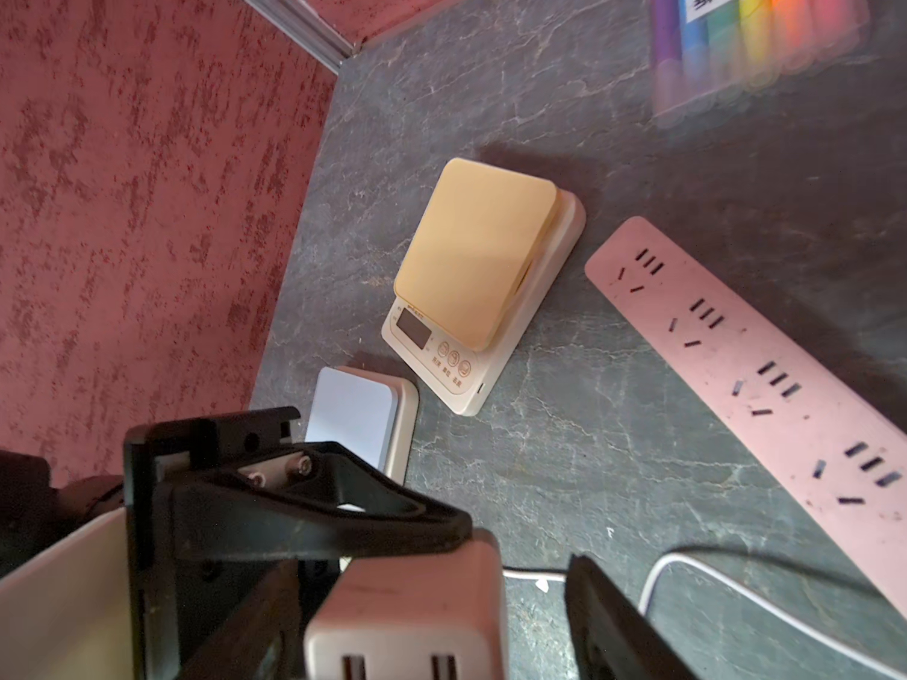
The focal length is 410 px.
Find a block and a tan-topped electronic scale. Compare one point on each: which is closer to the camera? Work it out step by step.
Block: pixel (406, 625), depth ~ 7.8 cm
Tan-topped electronic scale: pixel (474, 276), depth ~ 31.8 cm
Compare the depths: 7.8 < 31.8
Closer to the camera: block
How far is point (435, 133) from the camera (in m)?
0.435
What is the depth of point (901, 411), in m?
0.178
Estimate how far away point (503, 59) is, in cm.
38.3
